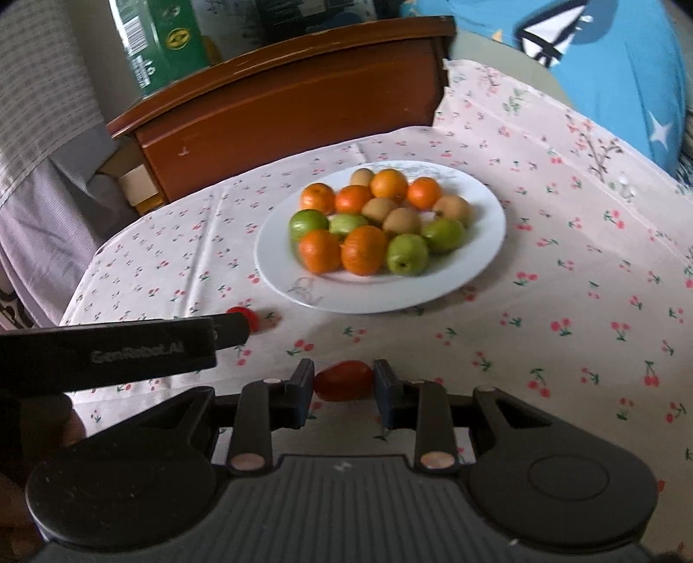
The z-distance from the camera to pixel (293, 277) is 22.5 centimeters.
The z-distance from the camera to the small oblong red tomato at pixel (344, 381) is 13.2 centimeters.
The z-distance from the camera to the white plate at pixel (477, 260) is 19.5 centimeters.
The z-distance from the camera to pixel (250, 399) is 8.2 centimeters.
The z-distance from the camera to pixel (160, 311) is 25.6 centimeters.
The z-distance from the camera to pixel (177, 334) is 9.5 centimeters.
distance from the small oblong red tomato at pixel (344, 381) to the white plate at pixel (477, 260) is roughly 12.1 centimeters
